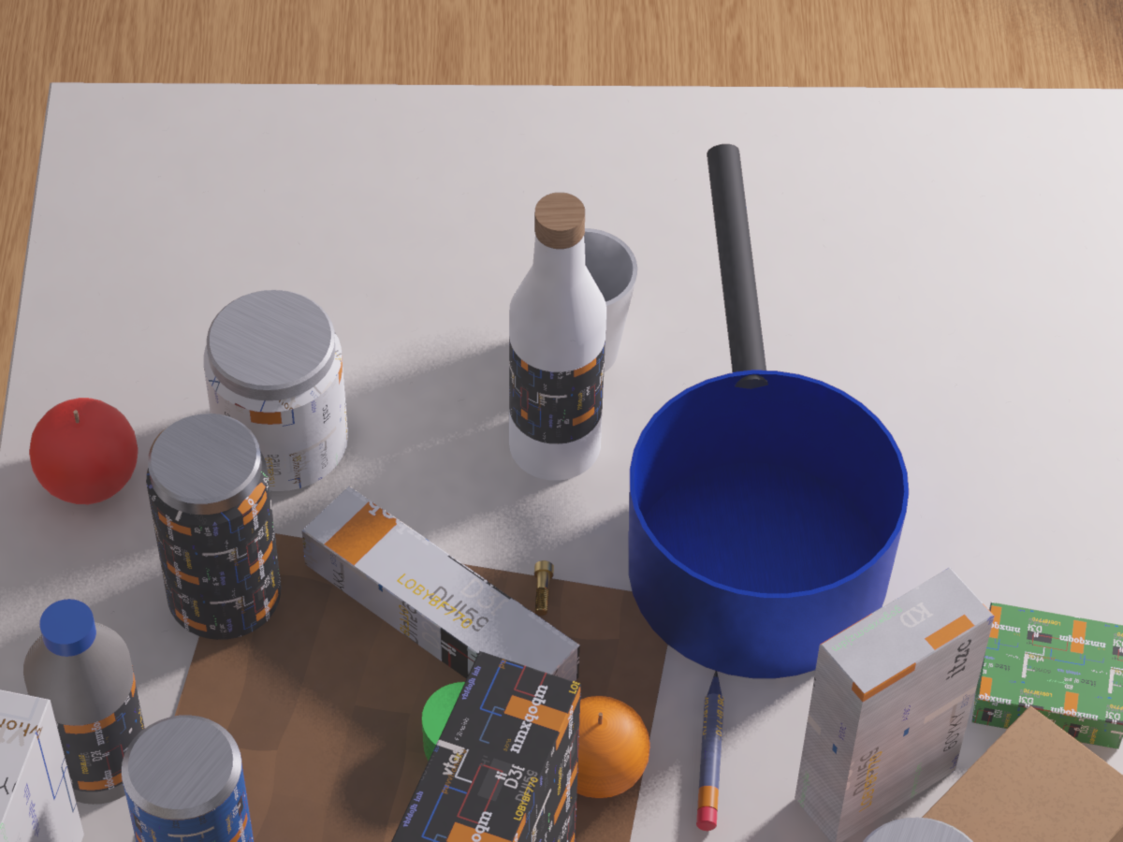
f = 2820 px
What's the range from the camera to the bolt at (543, 585)?
Options: 176 cm | 92 cm
176 cm
Estimate the distance from the camera to the marker at (710, 757).
Options: 342 cm | 1401 cm | 692 cm | 169 cm
169 cm
Tell me the distance from the viewpoint to the bottle at (557, 349).
Options: 172 cm | 88 cm
172 cm
does the point at (955, 353) sit closer to the lens than the point at (944, 585) does
Options: No | Yes
No
Estimate the camera's range to the pot at (760, 494).
Options: 678 cm | 181 cm | 351 cm | 1311 cm
181 cm
How far into the scene is the point at (681, 500), counting from the camera?
Options: 181 cm | 381 cm | 1683 cm | 801 cm
181 cm
